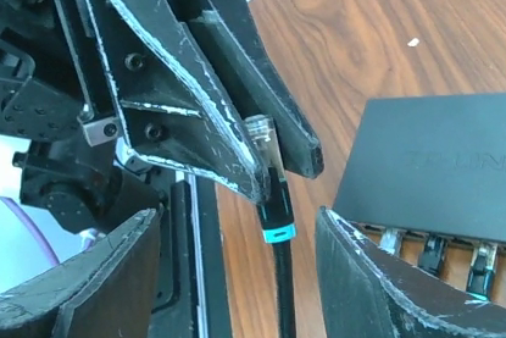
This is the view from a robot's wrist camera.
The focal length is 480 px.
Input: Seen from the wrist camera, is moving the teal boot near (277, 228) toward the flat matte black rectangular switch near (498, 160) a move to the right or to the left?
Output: Right
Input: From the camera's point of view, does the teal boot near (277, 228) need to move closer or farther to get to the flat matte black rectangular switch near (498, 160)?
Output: Farther
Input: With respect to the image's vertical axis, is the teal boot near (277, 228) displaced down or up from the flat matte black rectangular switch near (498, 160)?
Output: Down
